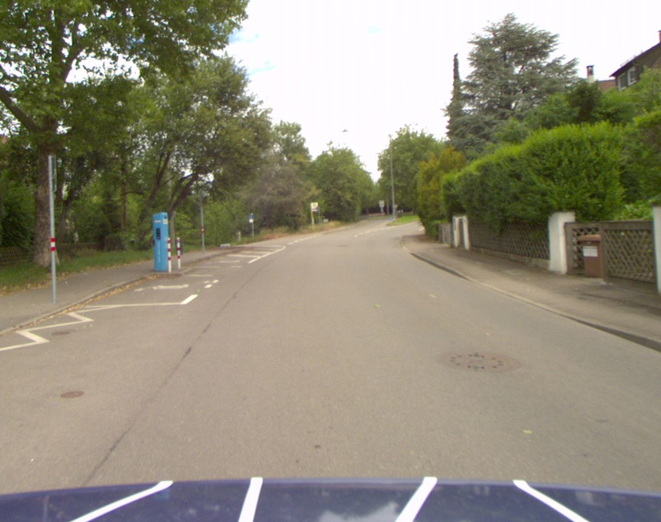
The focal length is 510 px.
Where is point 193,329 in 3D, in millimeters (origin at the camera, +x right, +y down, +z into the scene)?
(-2227, 1069, 7961)

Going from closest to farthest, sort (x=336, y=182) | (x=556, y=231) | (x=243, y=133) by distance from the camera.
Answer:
(x=556, y=231) < (x=243, y=133) < (x=336, y=182)

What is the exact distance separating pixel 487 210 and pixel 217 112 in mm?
14890

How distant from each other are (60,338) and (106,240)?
29071mm

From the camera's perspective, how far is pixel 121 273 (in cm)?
1508

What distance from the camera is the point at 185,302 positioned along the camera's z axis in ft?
34.5

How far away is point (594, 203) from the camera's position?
12.5 metres

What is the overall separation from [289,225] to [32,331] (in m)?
48.3

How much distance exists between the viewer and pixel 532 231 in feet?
46.4

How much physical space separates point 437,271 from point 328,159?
6280 centimetres

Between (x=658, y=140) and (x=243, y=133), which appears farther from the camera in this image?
(x=243, y=133)

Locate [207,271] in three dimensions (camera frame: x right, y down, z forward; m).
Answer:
(-4.19, 0.35, 16.52)

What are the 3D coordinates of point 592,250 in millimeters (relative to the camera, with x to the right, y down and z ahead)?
(5444, -280, 12001)

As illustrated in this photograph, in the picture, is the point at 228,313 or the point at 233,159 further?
the point at 233,159

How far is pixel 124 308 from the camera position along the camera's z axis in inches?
395

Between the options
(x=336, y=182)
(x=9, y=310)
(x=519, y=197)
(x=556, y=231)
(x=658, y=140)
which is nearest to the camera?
(x=658, y=140)

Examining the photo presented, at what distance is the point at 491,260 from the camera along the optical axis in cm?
1560

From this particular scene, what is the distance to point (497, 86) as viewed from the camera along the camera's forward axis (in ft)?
115

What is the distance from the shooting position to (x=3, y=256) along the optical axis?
1522 centimetres

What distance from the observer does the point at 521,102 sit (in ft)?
111

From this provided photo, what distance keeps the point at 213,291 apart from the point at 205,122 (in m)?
16.2

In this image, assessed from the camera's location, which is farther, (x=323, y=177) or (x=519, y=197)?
(x=323, y=177)

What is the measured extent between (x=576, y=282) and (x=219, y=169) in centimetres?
1930
